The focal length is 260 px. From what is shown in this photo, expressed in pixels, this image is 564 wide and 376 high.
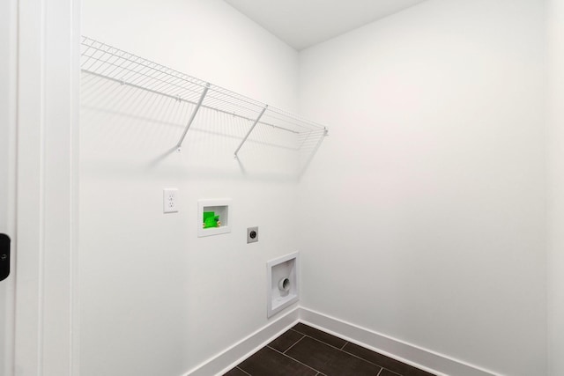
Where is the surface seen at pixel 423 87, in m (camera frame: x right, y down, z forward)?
(0.90, -0.64, 1.66)

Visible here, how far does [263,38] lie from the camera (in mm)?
1945

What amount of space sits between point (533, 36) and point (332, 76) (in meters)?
1.15

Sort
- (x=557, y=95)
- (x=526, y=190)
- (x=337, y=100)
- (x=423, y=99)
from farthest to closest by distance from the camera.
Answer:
1. (x=337, y=100)
2. (x=423, y=99)
3. (x=526, y=190)
4. (x=557, y=95)

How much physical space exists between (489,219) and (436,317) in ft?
2.22

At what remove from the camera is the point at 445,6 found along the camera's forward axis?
158cm

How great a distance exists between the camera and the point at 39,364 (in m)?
0.57

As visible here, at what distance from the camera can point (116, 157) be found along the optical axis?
3.90ft

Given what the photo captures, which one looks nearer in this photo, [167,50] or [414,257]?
[167,50]

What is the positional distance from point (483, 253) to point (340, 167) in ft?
3.33

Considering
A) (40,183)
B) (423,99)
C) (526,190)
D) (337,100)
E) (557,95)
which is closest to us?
(40,183)

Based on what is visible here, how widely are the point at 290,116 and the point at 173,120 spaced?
2.92 ft

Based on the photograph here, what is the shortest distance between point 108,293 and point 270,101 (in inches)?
61.2

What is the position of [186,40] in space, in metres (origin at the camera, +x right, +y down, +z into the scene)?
(-0.53, -0.82, 1.45)

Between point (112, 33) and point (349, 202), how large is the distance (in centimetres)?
170

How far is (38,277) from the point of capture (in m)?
0.56

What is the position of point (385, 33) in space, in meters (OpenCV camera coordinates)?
(0.72, -1.07, 1.81)

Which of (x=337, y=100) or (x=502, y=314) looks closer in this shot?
(x=502, y=314)

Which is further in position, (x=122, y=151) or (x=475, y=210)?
(x=475, y=210)

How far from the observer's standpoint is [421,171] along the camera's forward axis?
166 centimetres

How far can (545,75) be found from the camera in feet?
4.25

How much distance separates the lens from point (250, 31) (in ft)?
6.07

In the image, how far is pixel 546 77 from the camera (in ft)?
4.17
